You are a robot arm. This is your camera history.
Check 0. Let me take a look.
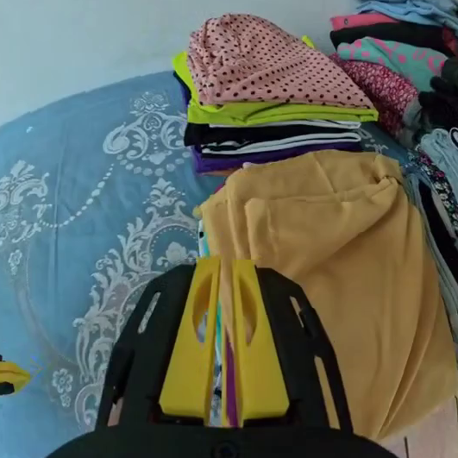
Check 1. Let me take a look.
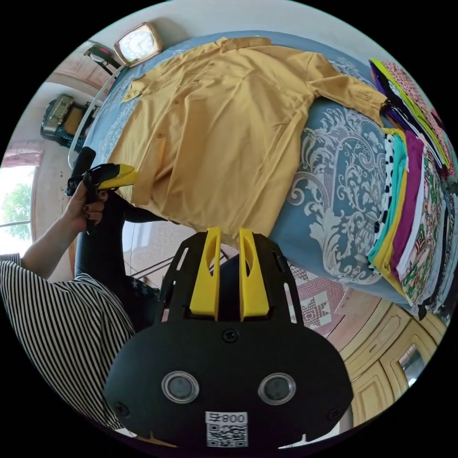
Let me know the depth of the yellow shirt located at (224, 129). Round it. approx. 0.24 m
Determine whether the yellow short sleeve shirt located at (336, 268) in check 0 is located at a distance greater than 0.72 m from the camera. nope
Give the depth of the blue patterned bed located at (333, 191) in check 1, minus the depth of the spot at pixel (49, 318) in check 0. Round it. -0.16 m
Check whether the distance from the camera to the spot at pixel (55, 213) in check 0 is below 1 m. yep
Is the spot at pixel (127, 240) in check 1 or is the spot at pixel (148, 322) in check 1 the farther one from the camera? the spot at pixel (127, 240) in check 1
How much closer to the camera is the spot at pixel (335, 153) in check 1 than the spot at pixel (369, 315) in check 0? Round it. 0.08 m
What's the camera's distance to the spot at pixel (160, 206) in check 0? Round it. approx. 0.48 m
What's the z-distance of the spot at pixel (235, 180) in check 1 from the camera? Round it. approx. 0.24 m
